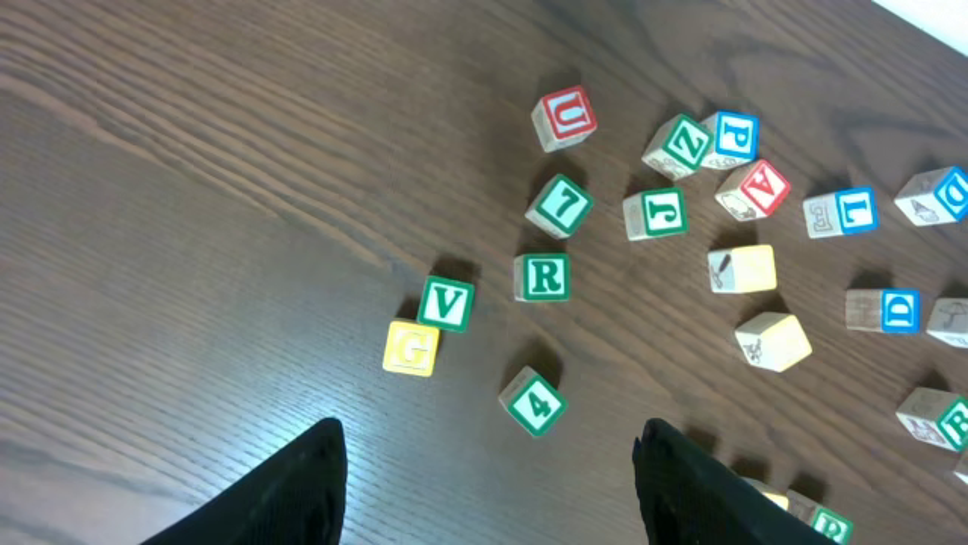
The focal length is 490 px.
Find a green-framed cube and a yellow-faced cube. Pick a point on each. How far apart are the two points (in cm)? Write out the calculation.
Green-framed cube: pixel (560, 209), depth ≈ 31.5 cm
Yellow-faced cube: pixel (409, 356), depth ≈ 30.0 cm
Gap across the image ≈ 13.1 cm
Depth gap = 31.5 - 30.0 = 1.5 cm
Straight-line distance = √(gap across the image² + depth gap²) = √(13.1² + 1.5²) = 13.2 cm
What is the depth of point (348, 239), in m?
0.326
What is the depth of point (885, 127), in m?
0.382
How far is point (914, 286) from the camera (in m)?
0.382
